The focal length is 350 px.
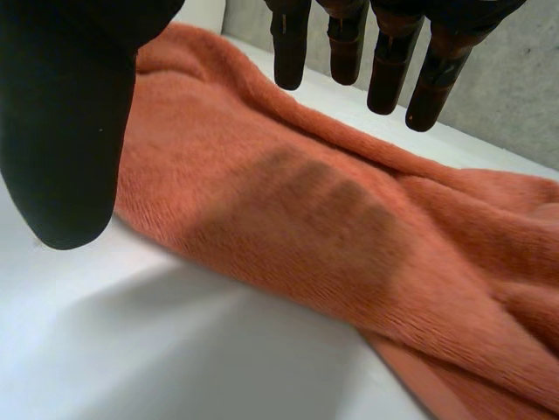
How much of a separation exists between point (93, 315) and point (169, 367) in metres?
0.043

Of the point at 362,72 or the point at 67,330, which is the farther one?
the point at 362,72

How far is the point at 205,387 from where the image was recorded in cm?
14.1

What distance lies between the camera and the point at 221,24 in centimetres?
87.8

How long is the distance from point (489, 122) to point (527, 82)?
0.078m

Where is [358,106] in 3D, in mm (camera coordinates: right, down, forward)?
(147, -180, 614)

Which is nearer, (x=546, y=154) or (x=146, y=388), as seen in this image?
(x=146, y=388)

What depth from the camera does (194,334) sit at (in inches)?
6.19

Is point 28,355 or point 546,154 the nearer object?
point 28,355

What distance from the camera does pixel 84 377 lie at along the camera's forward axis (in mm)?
133

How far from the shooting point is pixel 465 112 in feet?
2.054

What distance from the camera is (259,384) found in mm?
147

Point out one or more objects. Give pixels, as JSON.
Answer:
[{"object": "towel", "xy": [331, 236]}]

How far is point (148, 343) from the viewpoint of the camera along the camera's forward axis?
0.149 m

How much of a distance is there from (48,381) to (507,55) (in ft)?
2.352

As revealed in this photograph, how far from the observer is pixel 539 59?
544mm

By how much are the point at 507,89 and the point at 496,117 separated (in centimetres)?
4.7

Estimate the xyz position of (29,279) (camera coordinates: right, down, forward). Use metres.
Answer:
(-0.116, 0.034, 0.159)
